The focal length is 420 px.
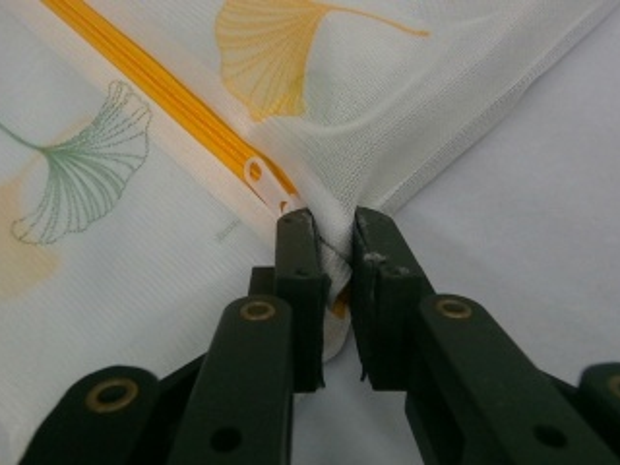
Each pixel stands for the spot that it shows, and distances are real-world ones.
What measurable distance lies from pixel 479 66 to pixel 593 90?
42 millimetres

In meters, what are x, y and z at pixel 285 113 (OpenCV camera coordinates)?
(-0.006, -0.031, 0.108)

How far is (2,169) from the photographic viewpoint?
5.09 inches

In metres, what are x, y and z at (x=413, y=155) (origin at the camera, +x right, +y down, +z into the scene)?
(0.025, -0.018, 0.101)

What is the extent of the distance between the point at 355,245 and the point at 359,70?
0.049 meters

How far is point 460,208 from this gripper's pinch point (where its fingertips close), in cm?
3.5

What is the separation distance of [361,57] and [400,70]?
11 mm

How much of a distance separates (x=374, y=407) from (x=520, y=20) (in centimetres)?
10.4

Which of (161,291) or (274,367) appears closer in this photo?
(274,367)

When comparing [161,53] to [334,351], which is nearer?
[334,351]

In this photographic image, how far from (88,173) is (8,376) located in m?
0.060

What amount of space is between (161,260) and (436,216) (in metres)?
0.076

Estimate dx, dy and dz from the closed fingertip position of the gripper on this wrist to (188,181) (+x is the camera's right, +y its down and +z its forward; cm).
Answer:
(-4.3, -2.1, 1.0)

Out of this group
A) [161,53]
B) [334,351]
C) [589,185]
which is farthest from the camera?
[161,53]

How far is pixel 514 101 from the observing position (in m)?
0.111

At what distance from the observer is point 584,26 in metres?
0.126

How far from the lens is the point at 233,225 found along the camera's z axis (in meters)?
0.109

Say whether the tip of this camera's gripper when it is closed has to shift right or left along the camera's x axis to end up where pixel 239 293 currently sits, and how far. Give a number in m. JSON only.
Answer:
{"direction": "left", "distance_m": 0.025}

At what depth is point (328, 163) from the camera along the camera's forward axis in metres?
0.097

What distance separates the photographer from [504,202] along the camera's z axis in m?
0.113

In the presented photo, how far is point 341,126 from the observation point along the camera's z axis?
10.0 centimetres

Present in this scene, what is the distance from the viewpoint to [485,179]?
11.5cm

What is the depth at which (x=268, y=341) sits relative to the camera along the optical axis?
2.43 inches

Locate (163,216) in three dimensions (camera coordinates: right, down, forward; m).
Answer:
(-0.042, -0.005, 0.119)

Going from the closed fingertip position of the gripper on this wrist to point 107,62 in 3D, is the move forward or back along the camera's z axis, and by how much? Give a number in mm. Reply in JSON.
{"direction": "forward", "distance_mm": 25}

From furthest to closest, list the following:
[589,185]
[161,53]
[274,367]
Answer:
1. [161,53]
2. [589,185]
3. [274,367]

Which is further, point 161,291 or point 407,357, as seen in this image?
point 161,291
